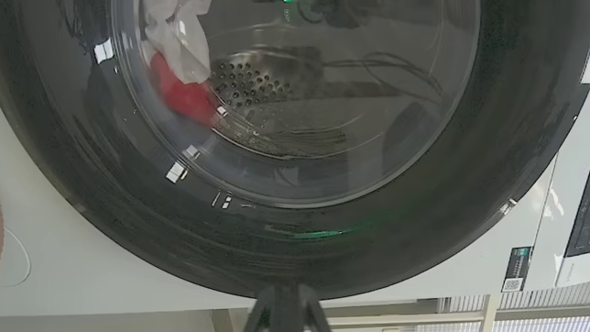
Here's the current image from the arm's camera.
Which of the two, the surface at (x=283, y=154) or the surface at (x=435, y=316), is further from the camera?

The surface at (x=435, y=316) lies farther out.

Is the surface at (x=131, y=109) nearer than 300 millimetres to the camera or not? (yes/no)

No.

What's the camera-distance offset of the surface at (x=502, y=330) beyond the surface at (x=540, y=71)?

by 1234 millimetres

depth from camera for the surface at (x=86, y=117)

Around 386 millimetres.

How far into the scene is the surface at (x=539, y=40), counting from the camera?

Its depth is about 337 millimetres.

